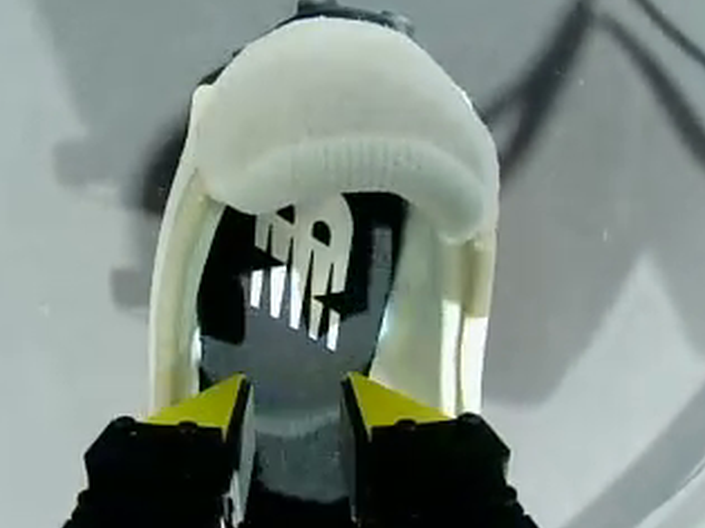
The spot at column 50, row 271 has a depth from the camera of 17 centimeters.
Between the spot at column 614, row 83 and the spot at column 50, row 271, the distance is 26 centimeters.
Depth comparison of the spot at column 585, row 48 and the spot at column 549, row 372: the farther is the spot at column 549, row 372.
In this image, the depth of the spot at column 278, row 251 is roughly 14 centimeters.
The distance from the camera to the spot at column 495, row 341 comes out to 21 centimeters.
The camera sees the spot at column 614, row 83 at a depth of 18 centimeters.
